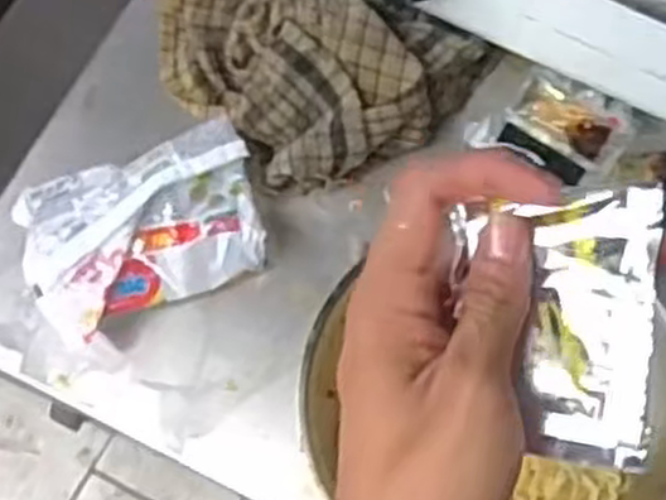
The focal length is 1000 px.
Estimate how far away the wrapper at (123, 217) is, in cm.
56.1
